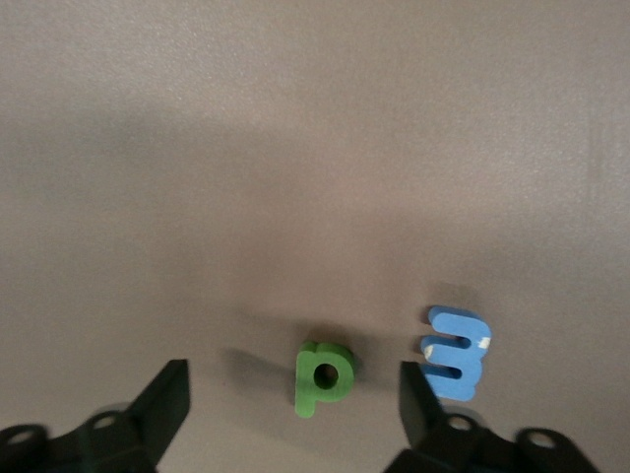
Question: Can you tell me which is farther away, the spot at pixel [67, 431] or the spot at pixel [563, 49]?
Answer: Farther: the spot at pixel [67, 431]

Question: Say the depth of the spot at pixel [341, 16]. Use millimetres.
Answer: Somewhere near 134mm.

Question: Work out how far the spot at pixel [49, 62] is from the spot at pixel [341, 16]. Use millimetres.
Answer: I'd say 114mm.

Question: What depth does the camera see the spot at pixel [592, 221] at in millimetres?
Answer: The spot at pixel [592, 221] sits about 142mm away.

Question: what is distance of the spot at pixel [49, 62] to the camera
Use millimetres.
Answer: About 147mm.

